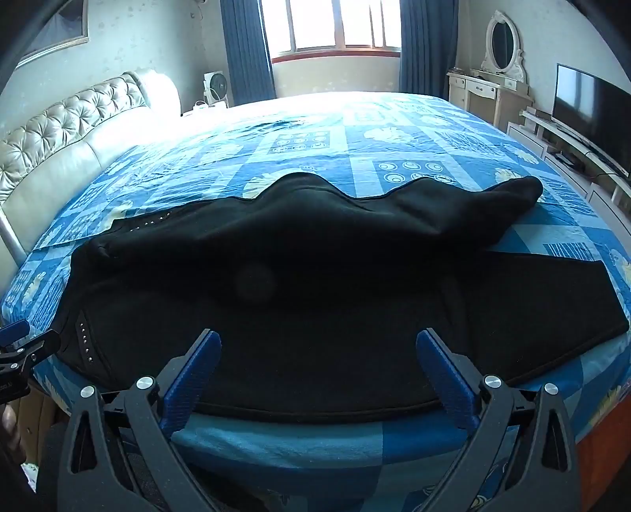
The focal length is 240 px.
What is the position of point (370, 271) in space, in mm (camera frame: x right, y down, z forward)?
(49, 7, 227)

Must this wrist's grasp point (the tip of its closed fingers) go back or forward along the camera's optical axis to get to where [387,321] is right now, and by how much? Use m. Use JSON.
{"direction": "forward", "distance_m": 0.061}

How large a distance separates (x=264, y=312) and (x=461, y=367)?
0.17m

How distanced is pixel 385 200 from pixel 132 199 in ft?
1.93

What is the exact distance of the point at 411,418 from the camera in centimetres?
13.3

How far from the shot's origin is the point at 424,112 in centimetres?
77.6

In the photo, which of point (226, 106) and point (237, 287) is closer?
point (237, 287)

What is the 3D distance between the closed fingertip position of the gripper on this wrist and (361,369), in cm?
6.2

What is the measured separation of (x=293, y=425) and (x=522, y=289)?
0.26 meters

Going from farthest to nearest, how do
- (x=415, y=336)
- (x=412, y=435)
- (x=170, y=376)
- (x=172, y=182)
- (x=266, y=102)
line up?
(x=266, y=102) > (x=172, y=182) > (x=415, y=336) > (x=412, y=435) > (x=170, y=376)

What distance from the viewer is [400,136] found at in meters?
0.53

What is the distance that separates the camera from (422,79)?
2095mm

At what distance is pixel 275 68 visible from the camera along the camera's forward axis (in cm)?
222.7

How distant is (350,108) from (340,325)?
3.043 ft

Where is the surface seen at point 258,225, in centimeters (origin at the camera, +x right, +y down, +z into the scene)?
(-6.0, -3.8, 23.1)

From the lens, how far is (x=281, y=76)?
7.593 feet

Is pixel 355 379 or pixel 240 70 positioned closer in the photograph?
pixel 355 379

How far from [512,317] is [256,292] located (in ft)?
0.82

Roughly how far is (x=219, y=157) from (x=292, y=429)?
1.967 feet

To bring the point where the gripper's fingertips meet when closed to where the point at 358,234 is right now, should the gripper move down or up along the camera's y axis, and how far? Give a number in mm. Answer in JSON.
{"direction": "up", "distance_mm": 65}

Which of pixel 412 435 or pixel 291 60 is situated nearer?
pixel 412 435

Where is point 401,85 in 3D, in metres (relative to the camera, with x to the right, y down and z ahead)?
(0.995, -2.153, 2.202)

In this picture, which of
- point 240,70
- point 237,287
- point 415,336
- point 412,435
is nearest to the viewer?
point 412,435

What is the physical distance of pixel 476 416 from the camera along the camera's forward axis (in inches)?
2.04

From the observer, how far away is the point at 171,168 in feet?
1.83

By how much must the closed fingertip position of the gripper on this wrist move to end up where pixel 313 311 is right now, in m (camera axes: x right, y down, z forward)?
(-0.006, 0.004, 0.073)

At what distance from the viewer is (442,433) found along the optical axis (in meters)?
0.12
